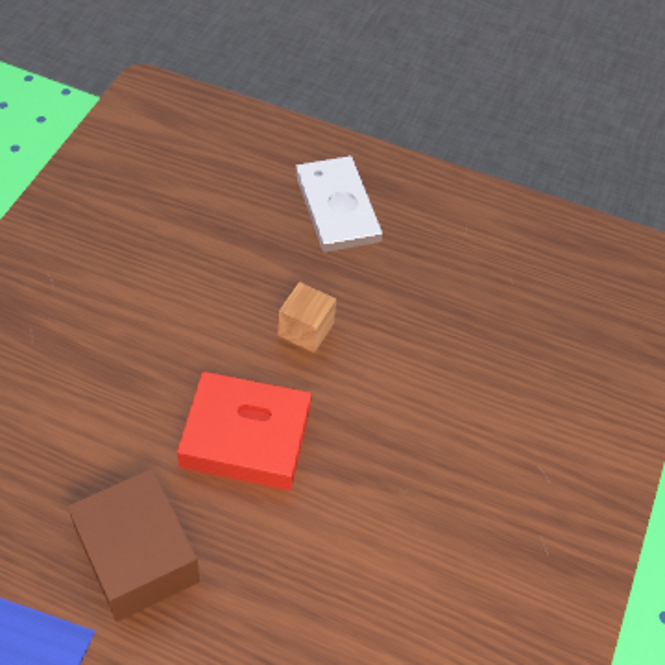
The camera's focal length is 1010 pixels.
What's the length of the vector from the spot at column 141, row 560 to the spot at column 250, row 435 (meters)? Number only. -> 0.097
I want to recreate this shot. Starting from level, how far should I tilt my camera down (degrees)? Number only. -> 55
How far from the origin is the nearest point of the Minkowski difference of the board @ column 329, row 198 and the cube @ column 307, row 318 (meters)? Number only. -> 0.048
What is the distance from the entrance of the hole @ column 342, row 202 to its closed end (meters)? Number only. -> 0.004
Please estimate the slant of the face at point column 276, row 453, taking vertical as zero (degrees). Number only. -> 90
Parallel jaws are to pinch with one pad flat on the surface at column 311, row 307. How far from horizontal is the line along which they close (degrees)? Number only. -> 90
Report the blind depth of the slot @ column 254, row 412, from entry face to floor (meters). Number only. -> 0.005
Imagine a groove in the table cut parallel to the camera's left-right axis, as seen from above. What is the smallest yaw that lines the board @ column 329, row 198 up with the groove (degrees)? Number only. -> 74
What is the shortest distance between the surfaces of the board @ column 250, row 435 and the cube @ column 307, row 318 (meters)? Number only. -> 0.040
